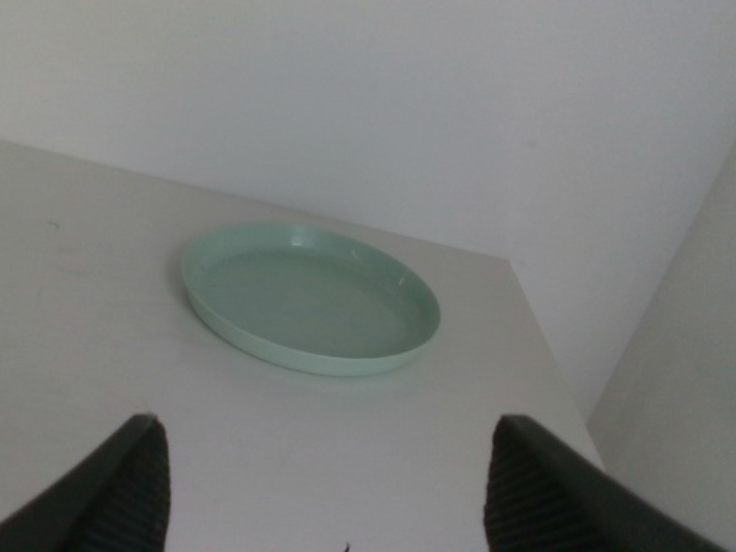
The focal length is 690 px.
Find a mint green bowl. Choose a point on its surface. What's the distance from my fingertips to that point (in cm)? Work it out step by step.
Where the fingertips would meet: pixel (330, 466), depth ≈ 11.9 cm
Mint green bowl: pixel (310, 299), depth ≈ 50.8 cm
Ahead = object depth − fingertip depth = 50.8 − 11.9 = 38.9 cm
Right of the fingertips ≈ 1.0 cm
Down from the fingertips ≈ -1.7 cm
Total distance = √(ahead² + right² + down²) = √(38.9² + 1.0² + (-1.7)²) = 38.9 cm
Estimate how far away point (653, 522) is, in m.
0.08
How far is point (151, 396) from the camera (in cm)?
37.5
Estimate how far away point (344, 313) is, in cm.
49.9
